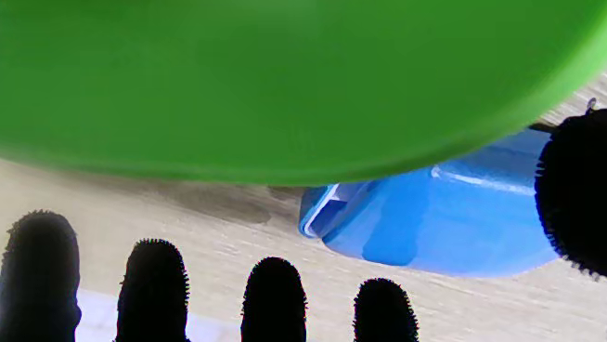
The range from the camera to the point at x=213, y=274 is 0.256 m.
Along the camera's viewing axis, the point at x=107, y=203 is 0.187 m out.
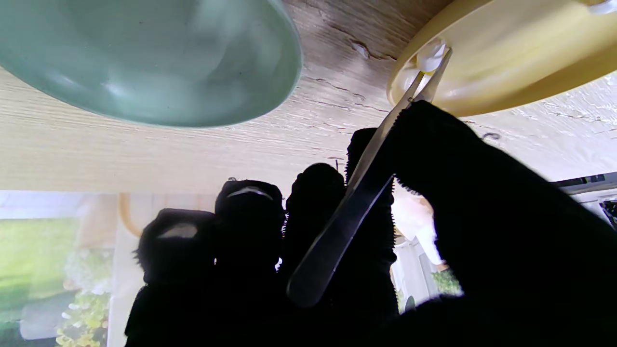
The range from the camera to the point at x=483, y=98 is 0.148 m.
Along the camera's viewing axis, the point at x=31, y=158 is 0.221 m out.
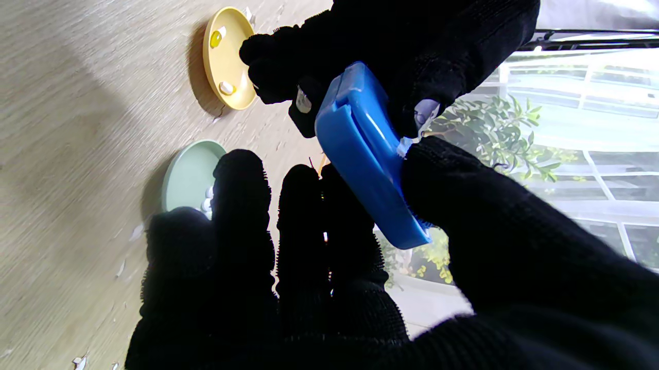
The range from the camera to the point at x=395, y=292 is 0.541 m.
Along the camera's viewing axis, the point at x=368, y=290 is 0.100 m out.
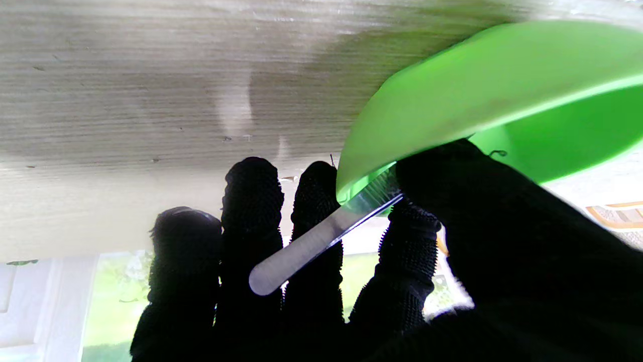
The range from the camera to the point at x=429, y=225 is 0.112 m.
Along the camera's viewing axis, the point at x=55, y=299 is 0.362 m out.
